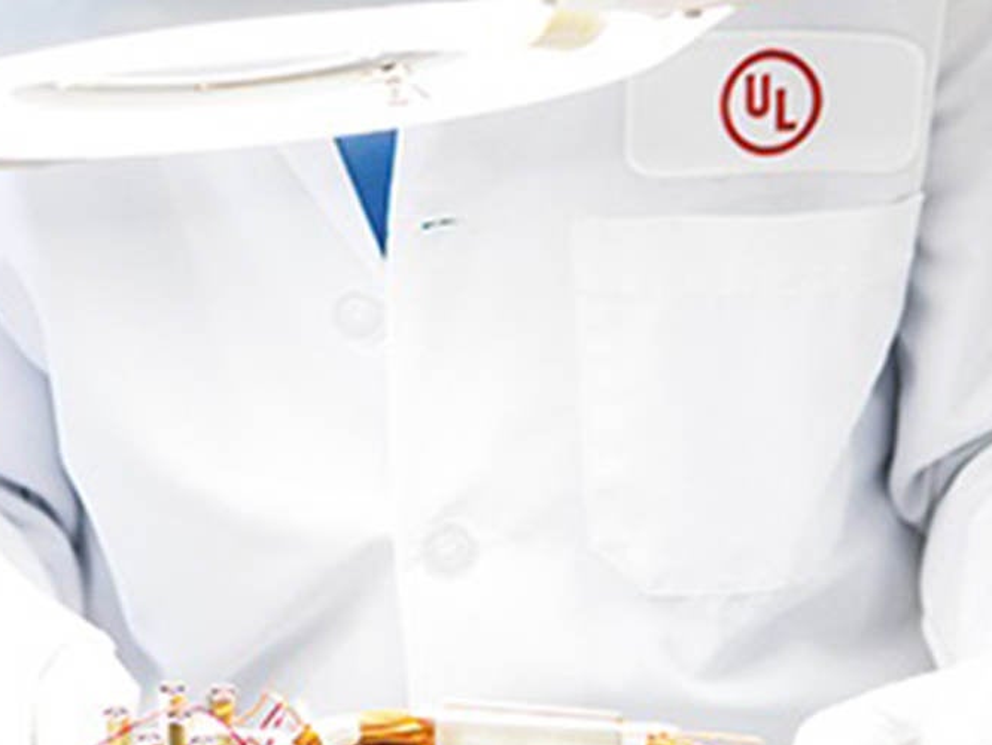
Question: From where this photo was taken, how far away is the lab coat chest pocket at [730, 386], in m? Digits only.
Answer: 1.32

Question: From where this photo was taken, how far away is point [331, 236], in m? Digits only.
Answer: 1.32

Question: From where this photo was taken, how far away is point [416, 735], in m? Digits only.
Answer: 1.19

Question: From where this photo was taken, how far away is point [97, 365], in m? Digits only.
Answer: 1.34

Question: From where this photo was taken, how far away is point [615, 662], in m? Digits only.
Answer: 1.33

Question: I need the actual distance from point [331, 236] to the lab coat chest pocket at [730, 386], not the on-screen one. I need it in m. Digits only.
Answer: 0.13

